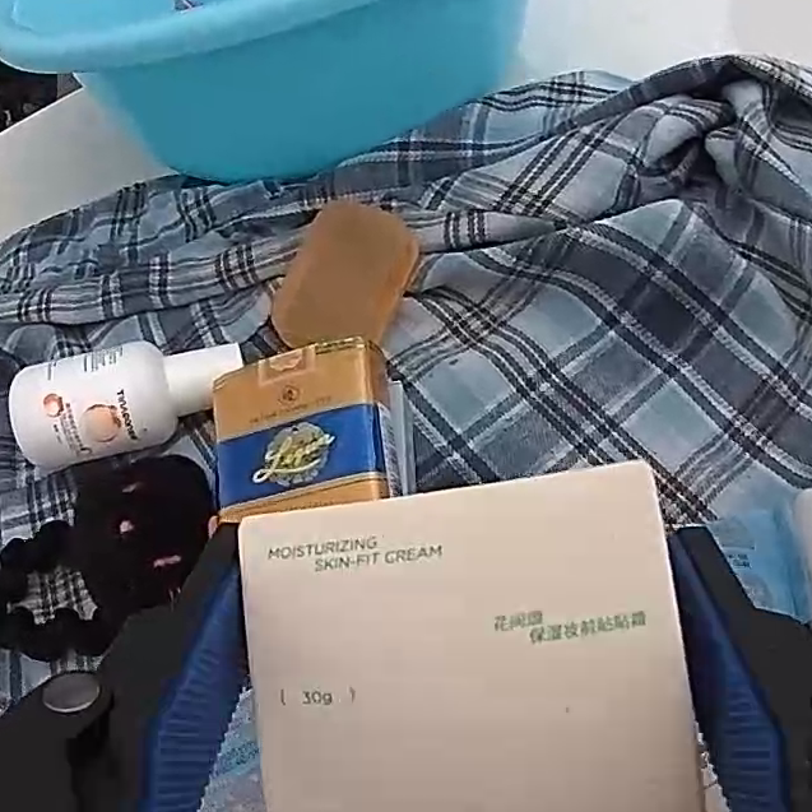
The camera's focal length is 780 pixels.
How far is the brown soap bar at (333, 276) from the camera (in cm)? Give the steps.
True size ≈ 4.2 cm
Edges: (294, 258), (396, 306)
Apparent size = sqrt((396 - 294)^2 + (306 - 258)^2) = 113 px
Depth = focal length * true size / apparent size = 780 * 4.2 / 113 = 29.0 cm
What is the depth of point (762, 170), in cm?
27.3
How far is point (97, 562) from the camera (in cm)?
21.2
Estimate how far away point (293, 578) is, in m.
0.101
